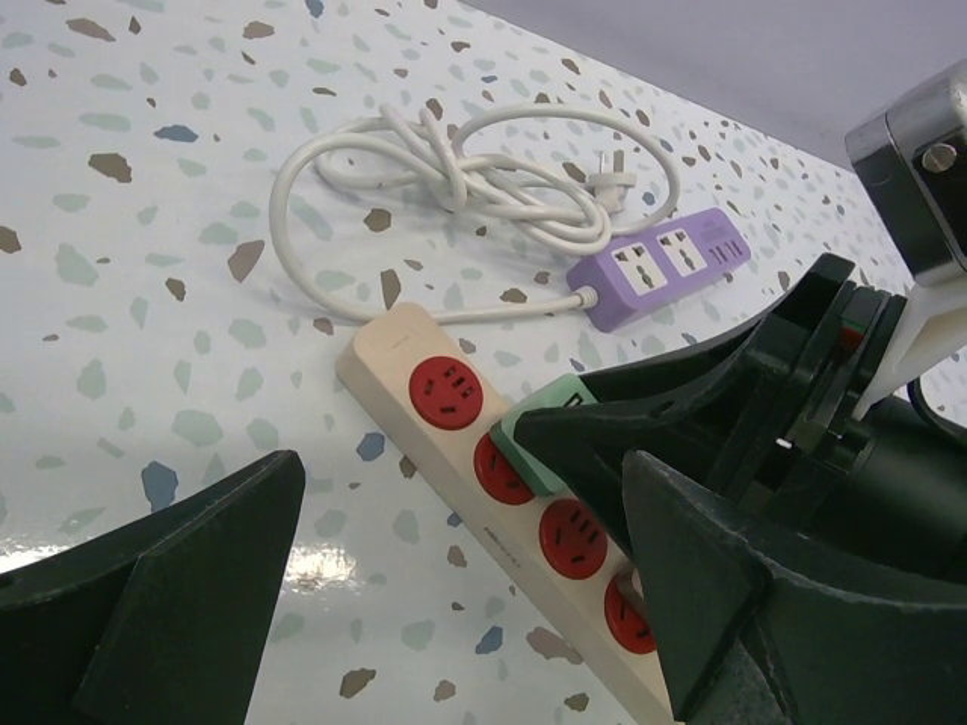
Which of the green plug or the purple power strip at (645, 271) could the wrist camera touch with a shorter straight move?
the green plug

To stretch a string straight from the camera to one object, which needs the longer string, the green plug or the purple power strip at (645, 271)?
the purple power strip

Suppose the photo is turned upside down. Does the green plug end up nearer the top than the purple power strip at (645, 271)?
yes

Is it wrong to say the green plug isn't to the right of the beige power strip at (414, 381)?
yes

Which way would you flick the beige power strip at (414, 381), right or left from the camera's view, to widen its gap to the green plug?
left

